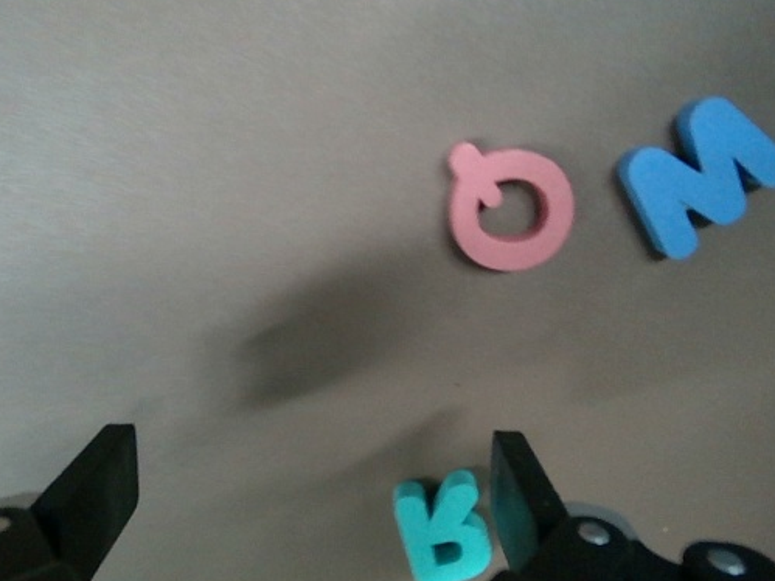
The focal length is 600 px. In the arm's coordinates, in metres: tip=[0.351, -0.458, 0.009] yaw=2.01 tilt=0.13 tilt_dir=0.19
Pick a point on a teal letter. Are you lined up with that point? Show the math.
Teal letter: at (446, 536)
Spot straight below the gripper: (320, 426)
Gap right in the image: about 0.037 m
Gap up in the image: about -0.032 m
Image right, in the arm's axes = (cos(yaw), sin(yaw)) = (cos(2.01), sin(2.01)) = (-0.425, 0.905)
Image up, in the arm's axes = (-sin(yaw), cos(yaw)) = (-0.905, -0.425)
Move = gap right * image right + gap up * image up = 0.037 * (-0.425, 0.905) + (-0.032) * (-0.905, -0.425) = (0.013, 0.047) m
Goal = tip + move = (0.351, -0.458) + (0.013, 0.047) = (0.364, -0.411) m
Length of the move = sqrt(0.013^2 + 0.047^2) = 0.049 m
Lined up (within 0.02 m)? 0.049 >= 0.02, so no
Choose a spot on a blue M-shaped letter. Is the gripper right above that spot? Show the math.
Blue M-shaped letter: at (726, 143)
Spot straight below the gripper: (320, 426)
Gap right in the image: about 0.107 m
Gap up in the image: about 0.084 m
Image right, in the arm's axes = (cos(yaw), sin(yaw)) = (cos(2.01), sin(2.01)) = (-0.425, 0.905)
Image up, in the arm's axes = (-sin(yaw), cos(yaw)) = (-0.905, -0.425)
Move = gap right * image right + gap up * image up = 0.107 * (-0.425, 0.905) + 0.084 * (-0.905, -0.425) = (-0.121, 0.061) m
Goal = tip + move = (0.351, -0.458) + (-0.121, 0.061) = (0.230, -0.397) m
Length of the move = sqrt((-0.121)^2 + 0.061^2) = 0.136 m
Lined up (within 0.02 m)? 0.136 >= 0.02, so no
